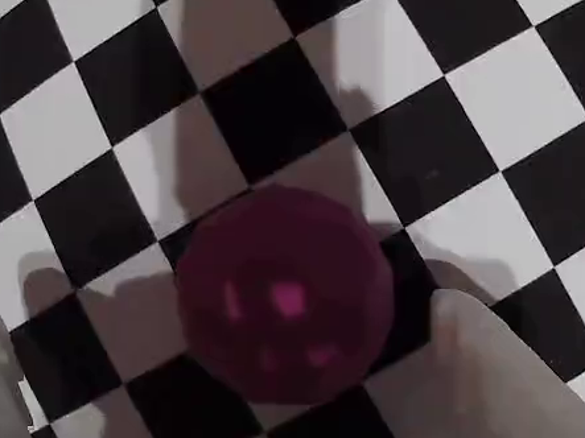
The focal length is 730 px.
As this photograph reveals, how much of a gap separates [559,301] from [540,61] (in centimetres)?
4.5

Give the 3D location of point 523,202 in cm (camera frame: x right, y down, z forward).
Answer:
(4.1, -0.3, 12.5)

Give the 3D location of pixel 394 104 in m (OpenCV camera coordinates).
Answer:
(0.018, -0.021, 0.129)

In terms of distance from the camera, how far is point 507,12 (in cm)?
12.8

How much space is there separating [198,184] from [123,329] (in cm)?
3.1

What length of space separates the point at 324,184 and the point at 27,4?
76 millimetres

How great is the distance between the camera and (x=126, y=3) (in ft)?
0.450

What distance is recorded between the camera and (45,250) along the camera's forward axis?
136mm

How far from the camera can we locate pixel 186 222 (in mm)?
133

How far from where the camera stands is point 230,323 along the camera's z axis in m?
0.104

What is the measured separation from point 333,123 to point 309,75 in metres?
0.010

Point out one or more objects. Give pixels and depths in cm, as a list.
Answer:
- pink ball (287, 297): 10.3 cm

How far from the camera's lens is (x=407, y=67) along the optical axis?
0.130 meters

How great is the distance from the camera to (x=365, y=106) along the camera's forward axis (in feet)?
0.427

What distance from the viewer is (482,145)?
0.417 feet
